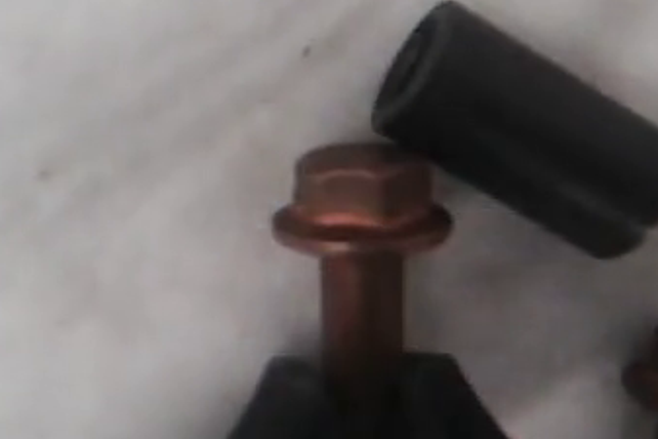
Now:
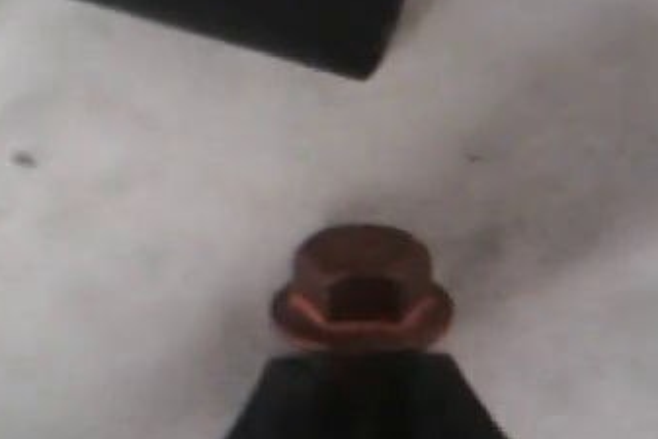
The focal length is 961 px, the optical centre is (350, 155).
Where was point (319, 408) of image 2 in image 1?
on the gripper
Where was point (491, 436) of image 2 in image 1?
on the gripper
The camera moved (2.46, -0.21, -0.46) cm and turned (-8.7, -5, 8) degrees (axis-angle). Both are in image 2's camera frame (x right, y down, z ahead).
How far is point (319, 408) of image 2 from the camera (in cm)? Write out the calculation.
In image 1: it moves with the camera, so can't triangulate
Estimated depth ≈ 10.1 cm
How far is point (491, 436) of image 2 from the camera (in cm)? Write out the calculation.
In image 1: it moves with the camera, so can't triangulate
Estimated depth ≈ 9.4 cm
